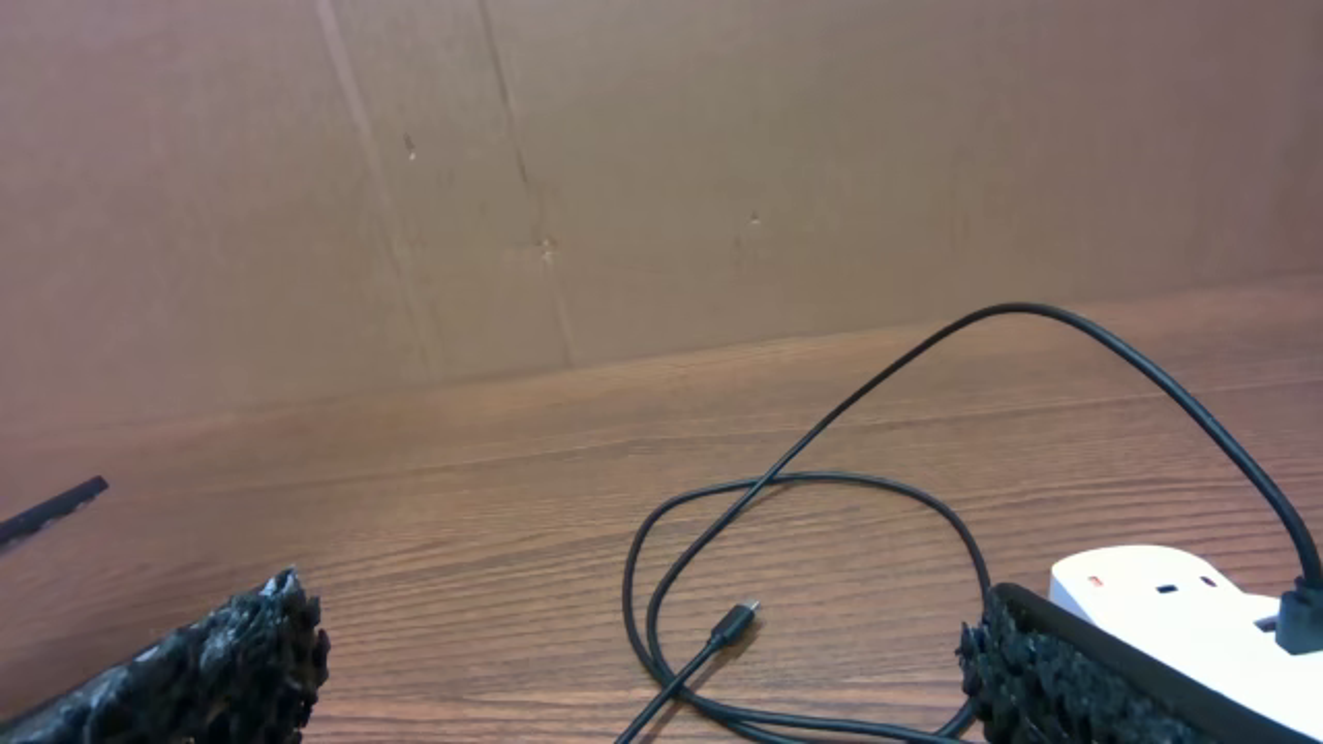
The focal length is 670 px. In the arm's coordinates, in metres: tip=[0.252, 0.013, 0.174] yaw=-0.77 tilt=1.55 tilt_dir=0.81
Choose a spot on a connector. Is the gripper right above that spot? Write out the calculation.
Connector: pixel (732, 618)
Going straight down, the gripper lands: below the image
Offset right in the image ~ 0.003 m
Offset up in the image ~ 0.166 m
Image right, in the arm's axes = (cos(yaw), sin(yaw)) = (cos(-0.77), sin(-0.77)) = (0.718, -0.696)
Image up, in the arm's axes = (-sin(yaw), cos(yaw)) = (0.696, 0.718)
Move = offset right * image right + offset up * image up = 0.003 * (0.718, -0.696) + 0.166 * (0.696, 0.718) = (0.118, 0.117) m
Goal = tip + move = (0.252, 0.013) + (0.118, 0.117) = (0.370, 0.130) m
Length of the move = sqrt(0.118**2 + 0.117**2) = 0.166 m
Lined up (within 0.02 m)? 0.166 >= 0.02, so no
